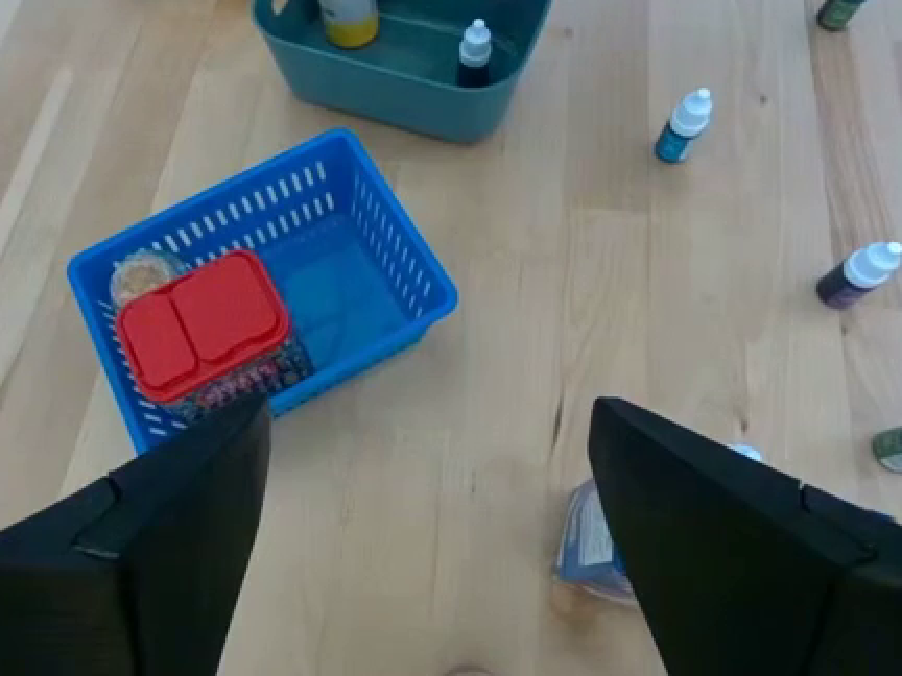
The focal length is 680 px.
After giving the photo a quarter turn to the left, is the gripper above or below the red lid?
A. above
B. below
Answer: A
Suppose another picture is butted against this photo's right edge. Is the red lid nearer that shared border than the opposite edge?
A. no
B. yes
Answer: A
